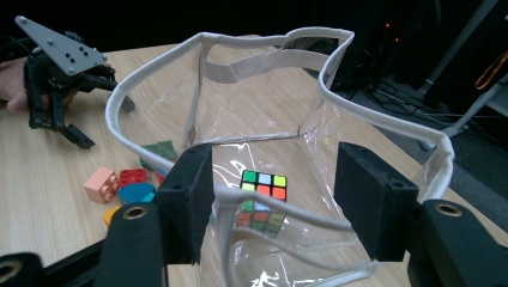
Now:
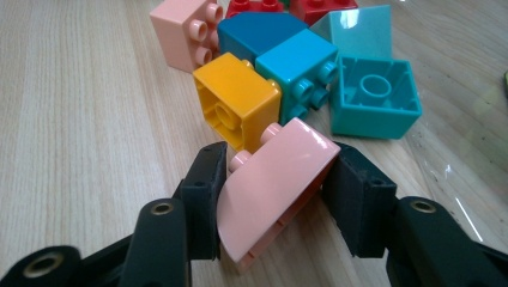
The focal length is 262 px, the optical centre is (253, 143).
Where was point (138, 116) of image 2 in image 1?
[75, 229]
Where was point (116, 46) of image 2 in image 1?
[61, 190]
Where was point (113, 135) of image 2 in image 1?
[63, 240]
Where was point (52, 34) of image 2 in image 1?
[21, 185]
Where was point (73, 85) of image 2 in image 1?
[38, 215]
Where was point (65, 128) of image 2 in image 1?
[37, 239]
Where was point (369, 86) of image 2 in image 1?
hidden
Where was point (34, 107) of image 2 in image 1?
[17, 230]
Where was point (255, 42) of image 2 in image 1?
[129, 197]
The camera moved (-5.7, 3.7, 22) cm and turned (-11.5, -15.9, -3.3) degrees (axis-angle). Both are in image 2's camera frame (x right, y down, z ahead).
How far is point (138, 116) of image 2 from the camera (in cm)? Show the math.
In image 1: (75, 229)
Lens distortion: small
Without the rotation = (75, 229) rotated by (11.5, 15.9, 3.3) degrees = (168, 160)
Parallax in y = 160 - 116 = 44 px
Pixels from centre = 160 - 143 = 17 px
Depth = (focal length * move down - pixels from centre * move ahead) / parallax = (262 * 3.7 - 17 * 22) / 44 = (969.4 - 374) / 44 = 595.4 / 44 = 13.5 cm
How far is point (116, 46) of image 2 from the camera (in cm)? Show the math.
In image 1: (61, 190)
Lens distortion: small
Without the rotation = (61, 190) rotated by (11.5, 15.9, 3.3) degrees = (157, 126)
Parallax in y = 126 - 46 = 80 px
Pixels from centre = 126 - 143 = -17 px
Depth = (focal length * move down - pixels from centre * move ahead) / parallax = (262 * 3.7 - (-17) * 22) / 80 = (969.4 - (-374)) / 80 = 1343.4 / 80 = 16.8 cm
